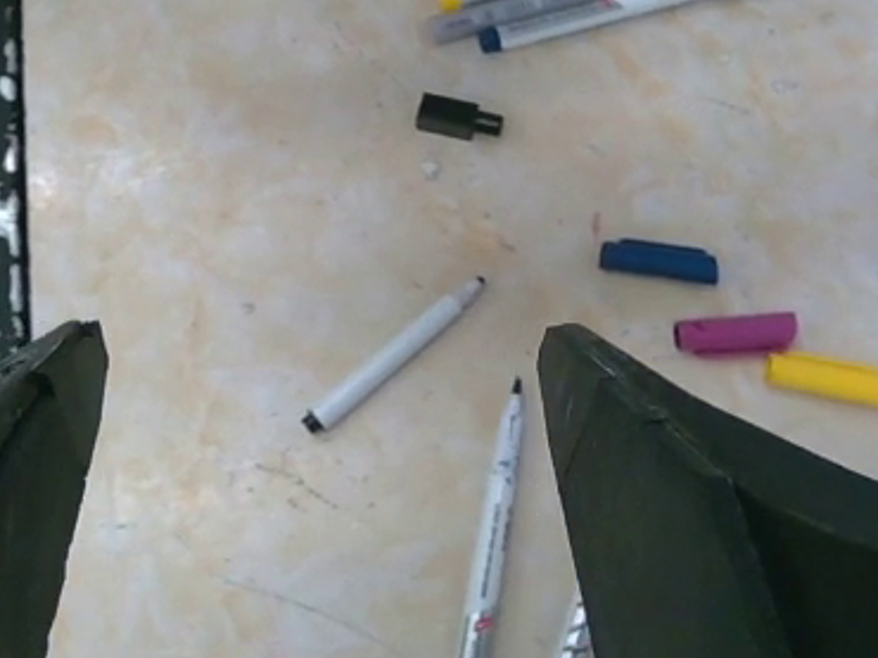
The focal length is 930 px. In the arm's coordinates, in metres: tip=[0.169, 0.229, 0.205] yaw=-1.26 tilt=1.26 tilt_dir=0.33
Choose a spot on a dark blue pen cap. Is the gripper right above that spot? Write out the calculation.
Dark blue pen cap: pixel (646, 257)
Spot straight below the gripper: (368, 483)
Gap right in the image ≈ 0.104 m
Gap up in the image ≈ 0.078 m
Image right, in the arm's axes = (cos(yaw), sin(yaw)) = (cos(-1.26), sin(-1.26)) = (0.306, -0.952)
Image up, in the arm's axes = (-sin(yaw), cos(yaw)) = (0.952, 0.306)
Move = gap right × image right + gap up × image up = 0.104 × (0.306, -0.952) + 0.078 × (0.952, 0.306) = (0.106, -0.075) m
Goal = tip + move = (0.169, 0.229) + (0.106, -0.075) = (0.275, 0.154) m
Distance to move = √(0.106² + (-0.075)²) = 0.130 m
Lined up (within 0.02 m)? 0.130 ≥ 0.02, so no
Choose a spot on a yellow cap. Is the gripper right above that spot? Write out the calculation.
Yellow cap: pixel (862, 386)
Spot straight below the gripper: (368, 483)
Gap right in the image ≈ 0.172 m
Gap up in the image ≈ 0.029 m
Image right, in the arm's axes = (cos(yaw), sin(yaw)) = (cos(-1.26), sin(-1.26)) = (0.306, -0.952)
Image up, in the arm's axes = (-sin(yaw), cos(yaw)) = (0.952, 0.306)
Move = gap right × image right + gap up × image up = 0.172 × (0.306, -0.952) + 0.029 × (0.952, 0.306) = (0.080, -0.155) m
Goal = tip + move = (0.169, 0.229) + (0.080, -0.155) = (0.249, 0.074) m
Distance to move = √(0.080² + (-0.155)²) = 0.174 m
Lined up (within 0.02 m)? 0.174 ≥ 0.02, so no
